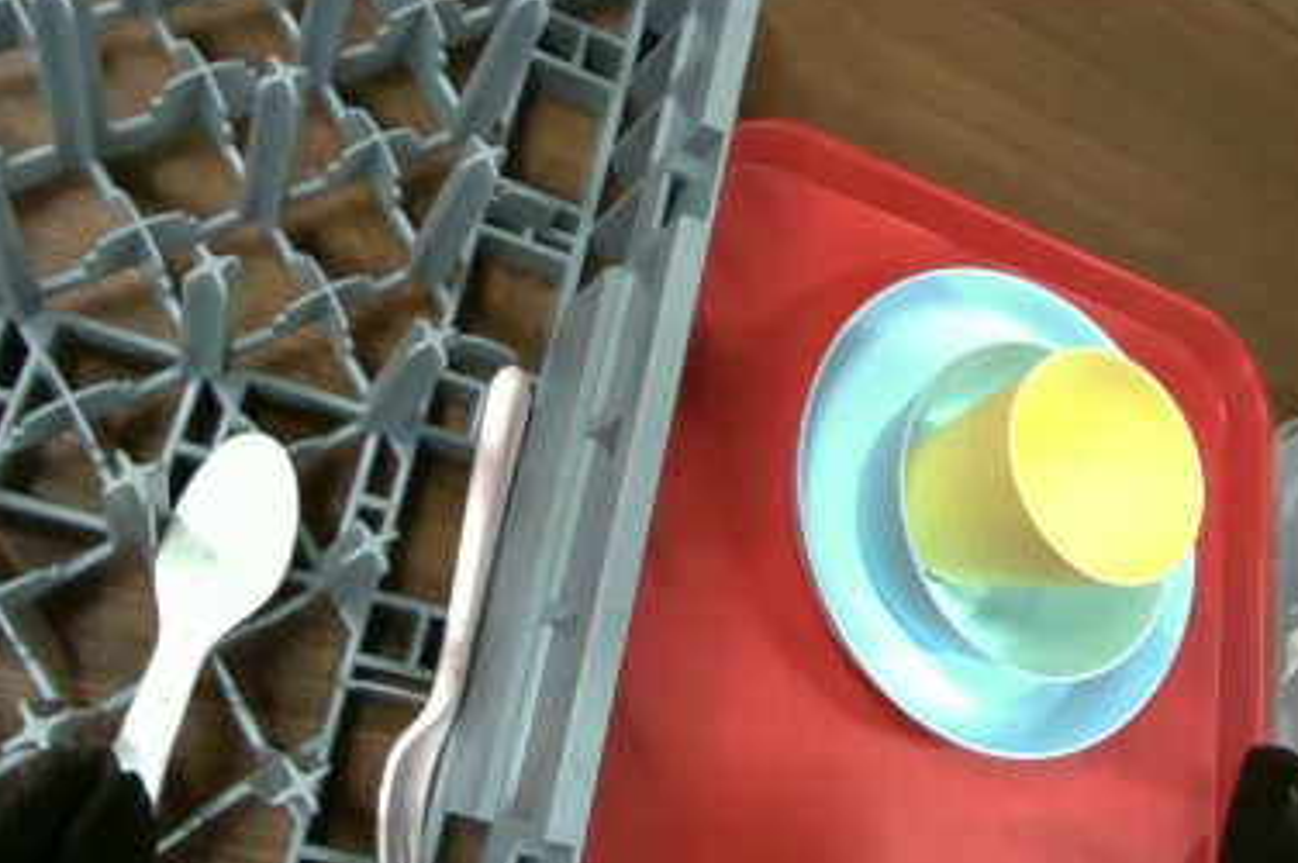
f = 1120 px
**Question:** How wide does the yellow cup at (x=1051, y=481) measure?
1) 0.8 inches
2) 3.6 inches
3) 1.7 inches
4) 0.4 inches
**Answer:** 2) 3.6 inches

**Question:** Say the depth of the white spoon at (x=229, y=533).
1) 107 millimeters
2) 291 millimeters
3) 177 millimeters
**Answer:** 2) 291 millimeters

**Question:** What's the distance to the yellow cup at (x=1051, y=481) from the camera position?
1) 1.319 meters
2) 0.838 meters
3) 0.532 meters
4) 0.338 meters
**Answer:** 4) 0.338 meters

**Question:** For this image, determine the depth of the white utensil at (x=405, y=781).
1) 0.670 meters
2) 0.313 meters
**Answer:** 2) 0.313 meters

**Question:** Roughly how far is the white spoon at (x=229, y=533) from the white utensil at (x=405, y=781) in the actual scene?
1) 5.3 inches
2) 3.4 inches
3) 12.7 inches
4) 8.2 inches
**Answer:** 2) 3.4 inches

